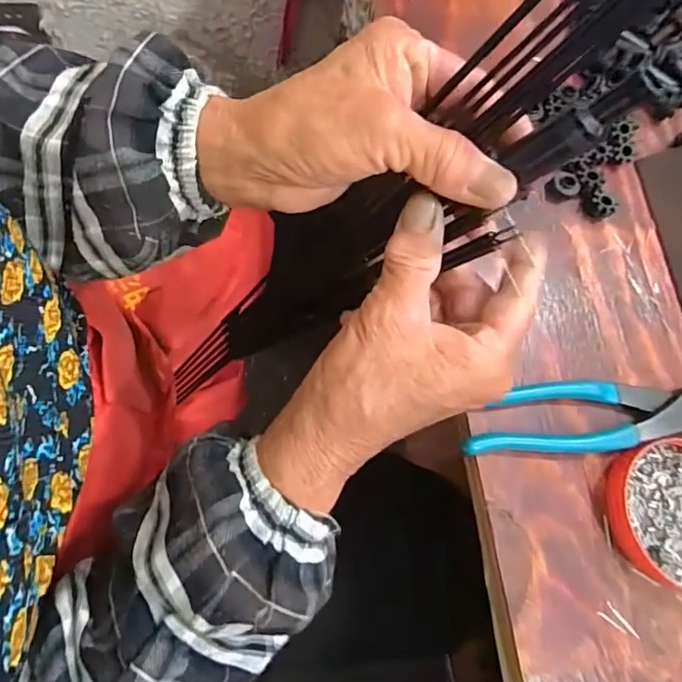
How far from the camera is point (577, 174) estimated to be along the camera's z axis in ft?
1.317

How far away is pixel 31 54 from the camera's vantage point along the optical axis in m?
0.231

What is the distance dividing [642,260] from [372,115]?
0.944 feet

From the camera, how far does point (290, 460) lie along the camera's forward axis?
0.795 feet

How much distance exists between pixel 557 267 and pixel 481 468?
14.7cm

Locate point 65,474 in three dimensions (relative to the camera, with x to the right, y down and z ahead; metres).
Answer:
(-0.145, 0.068, 0.274)

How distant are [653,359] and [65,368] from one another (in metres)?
0.365

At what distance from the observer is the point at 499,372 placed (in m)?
0.242

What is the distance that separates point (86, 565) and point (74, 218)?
18.7cm

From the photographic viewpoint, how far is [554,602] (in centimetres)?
32.7

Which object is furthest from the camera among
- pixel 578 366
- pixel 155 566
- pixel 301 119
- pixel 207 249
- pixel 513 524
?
pixel 207 249

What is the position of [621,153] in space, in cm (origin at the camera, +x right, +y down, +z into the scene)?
(20.2, -14.1, 41.8)

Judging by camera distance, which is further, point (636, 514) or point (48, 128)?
point (636, 514)

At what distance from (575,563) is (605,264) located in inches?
7.64

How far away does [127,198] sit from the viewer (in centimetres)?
22.4

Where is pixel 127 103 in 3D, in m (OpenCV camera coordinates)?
(-0.090, -0.100, 0.208)

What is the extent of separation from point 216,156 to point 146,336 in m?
0.248

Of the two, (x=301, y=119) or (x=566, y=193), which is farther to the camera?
(x=566, y=193)

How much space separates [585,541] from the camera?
0.340 meters

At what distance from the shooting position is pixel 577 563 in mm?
336

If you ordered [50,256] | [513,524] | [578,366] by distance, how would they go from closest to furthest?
[50,256], [513,524], [578,366]

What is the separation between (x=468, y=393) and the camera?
0.240 metres

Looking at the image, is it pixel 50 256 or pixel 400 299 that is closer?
pixel 400 299
